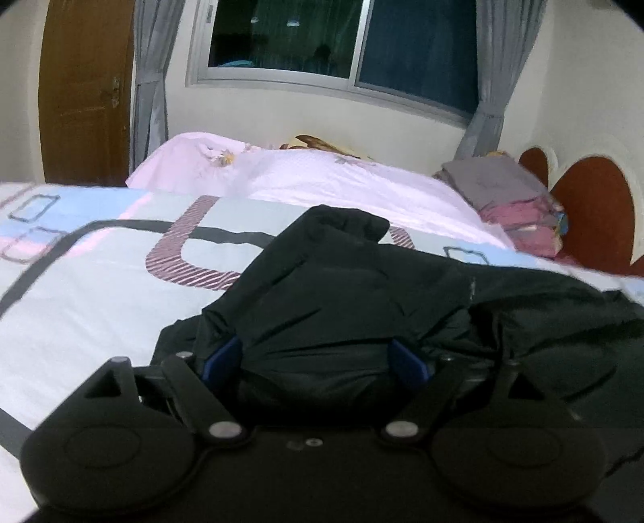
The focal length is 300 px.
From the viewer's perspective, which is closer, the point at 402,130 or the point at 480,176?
the point at 480,176

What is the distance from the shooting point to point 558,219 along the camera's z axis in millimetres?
1006

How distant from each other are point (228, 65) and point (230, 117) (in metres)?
0.304

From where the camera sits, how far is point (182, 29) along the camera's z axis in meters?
1.054

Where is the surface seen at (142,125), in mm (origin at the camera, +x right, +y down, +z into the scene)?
(-869, -741, 1207)

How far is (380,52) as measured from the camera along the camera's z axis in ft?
4.072

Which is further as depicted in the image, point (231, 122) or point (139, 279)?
point (231, 122)

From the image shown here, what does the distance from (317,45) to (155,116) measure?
0.914 metres

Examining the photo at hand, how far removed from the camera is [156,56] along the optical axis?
3.362 feet

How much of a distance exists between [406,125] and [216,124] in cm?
102.6

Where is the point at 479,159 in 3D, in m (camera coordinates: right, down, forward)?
(0.871, -0.584, 1.322)

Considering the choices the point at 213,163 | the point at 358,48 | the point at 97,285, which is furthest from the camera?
the point at 358,48

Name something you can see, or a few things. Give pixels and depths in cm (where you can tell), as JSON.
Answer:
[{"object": "pink blanket", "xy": [322, 181], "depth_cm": 51.3}, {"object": "brown door", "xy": [83, 93]}, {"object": "bed", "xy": [101, 306], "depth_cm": 17.8}]

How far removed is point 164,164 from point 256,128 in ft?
2.727

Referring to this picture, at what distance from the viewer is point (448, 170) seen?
4.436 feet

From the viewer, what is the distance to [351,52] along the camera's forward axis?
1.254m

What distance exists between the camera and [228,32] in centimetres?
114.6

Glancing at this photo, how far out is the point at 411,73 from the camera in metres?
1.303
